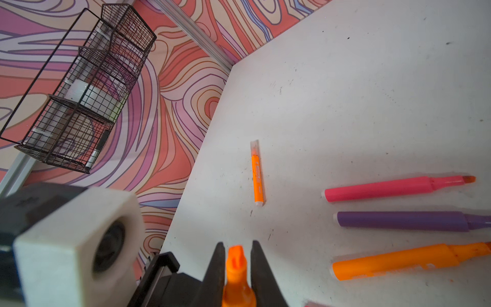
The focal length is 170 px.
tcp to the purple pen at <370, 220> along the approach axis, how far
0.066 m
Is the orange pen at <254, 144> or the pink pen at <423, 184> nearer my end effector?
the pink pen
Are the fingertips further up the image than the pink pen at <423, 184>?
no
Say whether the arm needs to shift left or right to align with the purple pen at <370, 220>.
right
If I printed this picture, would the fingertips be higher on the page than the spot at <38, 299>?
yes
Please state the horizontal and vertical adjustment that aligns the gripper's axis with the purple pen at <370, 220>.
0.142 m to the right; 0.050 m down
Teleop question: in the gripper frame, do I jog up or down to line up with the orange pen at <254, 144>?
down
